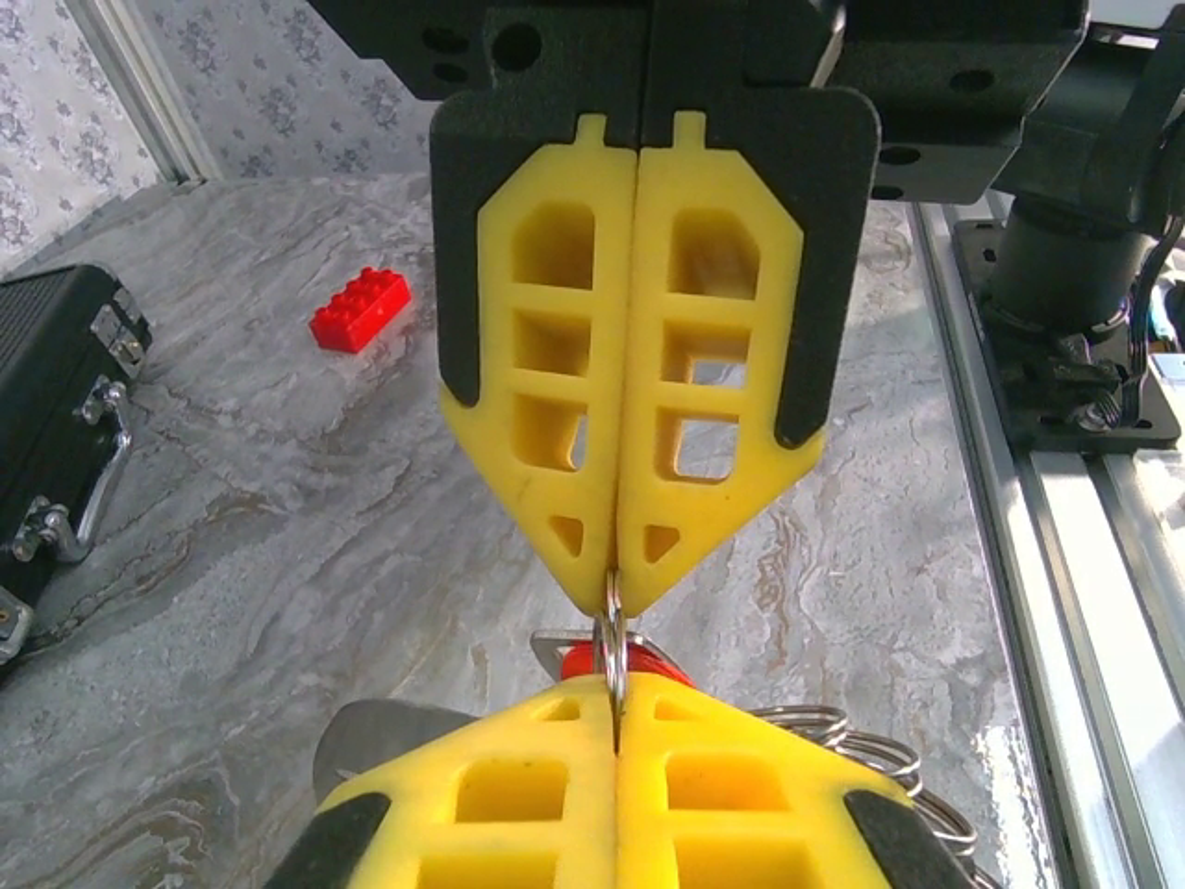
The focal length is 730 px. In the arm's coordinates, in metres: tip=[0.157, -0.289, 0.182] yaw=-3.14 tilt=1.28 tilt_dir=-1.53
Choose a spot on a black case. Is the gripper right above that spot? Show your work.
Black case: at (76, 338)
Spot straight below the gripper: (611, 719)
Gap right in the image ~ -0.313 m
Gap up in the image ~ 0.286 m
Image right, in the arm's axes = (cos(yaw), sin(yaw)) = (cos(-3.14), sin(-3.14)) = (-1.000, -0.002)
Image up, in the arm's axes = (-sin(yaw), cos(yaw)) = (0.002, -1.000)
Move = gap right * image right + gap up * image up = -0.313 * (-1.000, -0.002) + 0.286 * (0.002, -1.000) = (0.314, -0.285) m
New position = tip + move = (0.157, -0.289) + (0.314, -0.285) = (0.471, -0.574) m
Length of the move = sqrt(0.314**2 + (-0.285)**2) = 0.424 m
Lined up (within 0.02 m)? 0.424 >= 0.02, so no
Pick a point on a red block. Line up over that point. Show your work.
Red block: at (343, 325)
Spot straight below the gripper: (611, 719)
Gap right in the image ~ -0.186 m
Gap up in the image ~ 0.335 m
Image right, in the arm's axes = (cos(yaw), sin(yaw)) = (cos(-3.14), sin(-3.14)) = (-1.000, -0.002)
Image up, in the arm's axes = (-sin(yaw), cos(yaw)) = (0.002, -1.000)
Move = gap right * image right + gap up * image up = -0.186 * (-1.000, -0.002) + 0.335 * (0.002, -1.000) = (0.187, -0.335) m
New position = tip + move = (0.157, -0.289) + (0.187, -0.335) = (0.344, -0.624) m
Length of the move = sqrt(0.187**2 + (-0.335)**2) = 0.384 m
Lined up already (within 0.02 m)? 0.384 >= 0.02, so no
